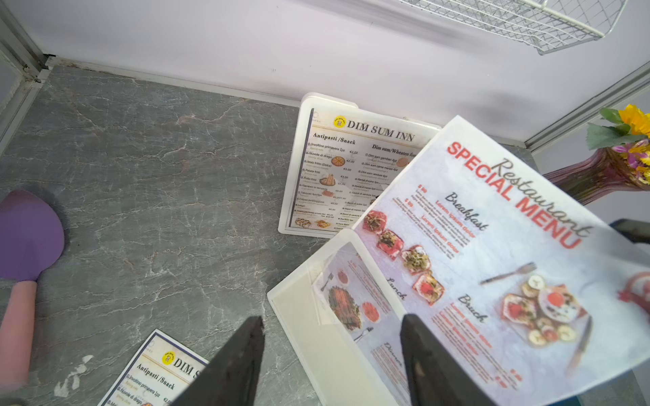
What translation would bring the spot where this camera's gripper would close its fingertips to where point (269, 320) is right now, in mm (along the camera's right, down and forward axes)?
(-82, 109, 227)

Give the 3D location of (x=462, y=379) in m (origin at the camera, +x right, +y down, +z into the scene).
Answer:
(0.037, 0.046, 0.063)

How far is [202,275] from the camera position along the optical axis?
0.321 m

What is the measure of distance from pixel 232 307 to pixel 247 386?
0.269 metres

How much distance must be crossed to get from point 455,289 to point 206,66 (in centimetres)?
51.5

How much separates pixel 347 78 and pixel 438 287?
0.432 metres

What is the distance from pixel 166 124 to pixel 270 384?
413mm

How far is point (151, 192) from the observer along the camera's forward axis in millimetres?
345

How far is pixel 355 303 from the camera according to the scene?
0.651 feet

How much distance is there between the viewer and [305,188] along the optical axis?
30.6 centimetres

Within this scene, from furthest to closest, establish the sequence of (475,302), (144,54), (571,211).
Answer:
1. (144,54)
2. (475,302)
3. (571,211)

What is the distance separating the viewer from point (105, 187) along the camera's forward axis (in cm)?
32.9

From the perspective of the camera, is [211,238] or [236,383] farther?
[211,238]

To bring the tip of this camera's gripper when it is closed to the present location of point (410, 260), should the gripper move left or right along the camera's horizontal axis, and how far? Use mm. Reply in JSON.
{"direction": "right", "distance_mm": 64}

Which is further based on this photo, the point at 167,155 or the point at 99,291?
the point at 167,155

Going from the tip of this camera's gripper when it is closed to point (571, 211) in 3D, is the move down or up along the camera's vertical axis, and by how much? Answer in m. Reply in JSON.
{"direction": "up", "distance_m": 0.044}

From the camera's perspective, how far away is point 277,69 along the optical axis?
1.470ft

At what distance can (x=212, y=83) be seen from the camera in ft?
1.503

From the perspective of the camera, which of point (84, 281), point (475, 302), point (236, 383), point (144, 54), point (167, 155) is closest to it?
point (236, 383)

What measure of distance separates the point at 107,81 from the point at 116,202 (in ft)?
0.725

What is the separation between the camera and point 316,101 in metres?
0.221

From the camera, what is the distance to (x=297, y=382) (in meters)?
0.303

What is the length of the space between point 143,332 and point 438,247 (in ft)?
1.142

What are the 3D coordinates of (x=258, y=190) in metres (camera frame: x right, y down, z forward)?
(-0.119, -0.015, 0.393)

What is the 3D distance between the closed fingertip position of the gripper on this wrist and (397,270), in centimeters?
10.2

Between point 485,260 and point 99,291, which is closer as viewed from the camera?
point 485,260

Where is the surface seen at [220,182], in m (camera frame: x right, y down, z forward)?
(-0.179, -0.027, 0.380)
